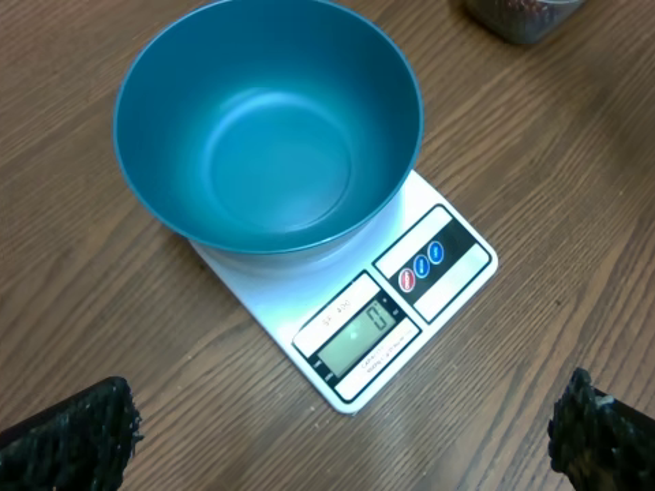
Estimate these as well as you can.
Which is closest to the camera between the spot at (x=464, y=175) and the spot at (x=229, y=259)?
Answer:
The spot at (x=229, y=259)
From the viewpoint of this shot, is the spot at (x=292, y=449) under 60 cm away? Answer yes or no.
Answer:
Yes
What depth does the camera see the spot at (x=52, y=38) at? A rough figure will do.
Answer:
Approx. 39 cm
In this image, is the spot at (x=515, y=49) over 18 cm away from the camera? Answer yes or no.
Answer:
Yes
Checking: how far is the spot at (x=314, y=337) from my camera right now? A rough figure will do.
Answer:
Approx. 28 cm
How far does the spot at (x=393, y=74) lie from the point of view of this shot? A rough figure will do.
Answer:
Approx. 26 cm
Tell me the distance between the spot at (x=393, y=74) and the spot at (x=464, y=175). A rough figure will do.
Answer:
Approx. 12 cm
